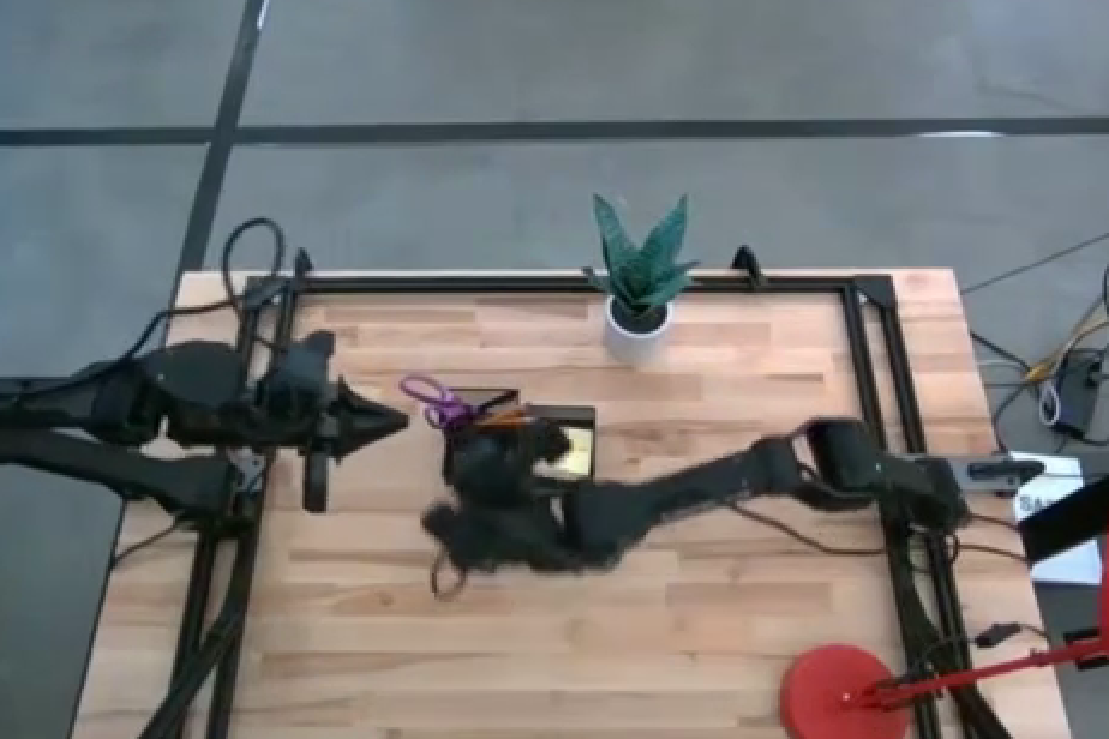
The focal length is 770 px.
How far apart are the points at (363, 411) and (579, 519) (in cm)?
23.4
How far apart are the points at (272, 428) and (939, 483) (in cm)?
73.1
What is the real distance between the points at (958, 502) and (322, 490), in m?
0.713
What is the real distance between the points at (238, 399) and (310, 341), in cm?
9.8
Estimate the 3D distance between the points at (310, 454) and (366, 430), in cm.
7.6
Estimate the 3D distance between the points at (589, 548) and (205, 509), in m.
0.477
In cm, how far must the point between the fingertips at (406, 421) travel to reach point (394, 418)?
1.5
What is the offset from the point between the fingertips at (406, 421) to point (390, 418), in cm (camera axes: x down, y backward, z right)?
-0.3, 1.3, -1.4
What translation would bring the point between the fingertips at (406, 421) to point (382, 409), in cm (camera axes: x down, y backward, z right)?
-1.2, 0.9, -2.2
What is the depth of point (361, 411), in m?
0.746
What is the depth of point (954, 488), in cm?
90.1
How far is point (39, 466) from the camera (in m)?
0.823
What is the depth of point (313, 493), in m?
0.668
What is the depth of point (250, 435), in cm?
69.9
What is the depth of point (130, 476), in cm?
87.1
